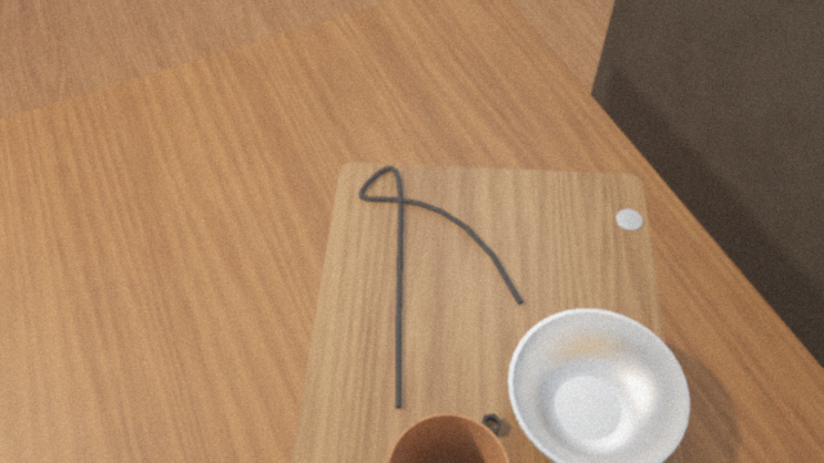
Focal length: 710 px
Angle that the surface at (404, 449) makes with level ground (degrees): 87°
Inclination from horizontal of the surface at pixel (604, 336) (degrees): 57°
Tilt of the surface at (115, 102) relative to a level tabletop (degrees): 0°
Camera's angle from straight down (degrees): 35°
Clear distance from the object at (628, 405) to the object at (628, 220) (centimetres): 13.2 centimeters
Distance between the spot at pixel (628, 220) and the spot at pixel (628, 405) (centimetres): 19.8 centimeters
